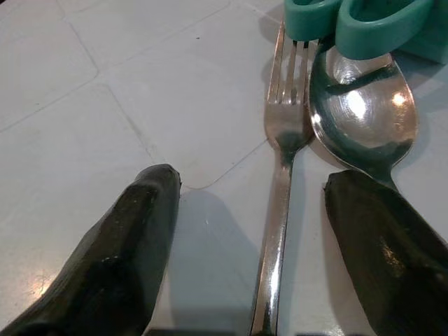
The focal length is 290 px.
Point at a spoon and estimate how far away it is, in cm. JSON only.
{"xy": [362, 112], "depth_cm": 10.7}
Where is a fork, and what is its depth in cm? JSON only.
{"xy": [288, 129], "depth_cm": 11.6}
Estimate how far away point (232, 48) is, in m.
0.16
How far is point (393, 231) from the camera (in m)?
0.06
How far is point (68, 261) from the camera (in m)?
0.06
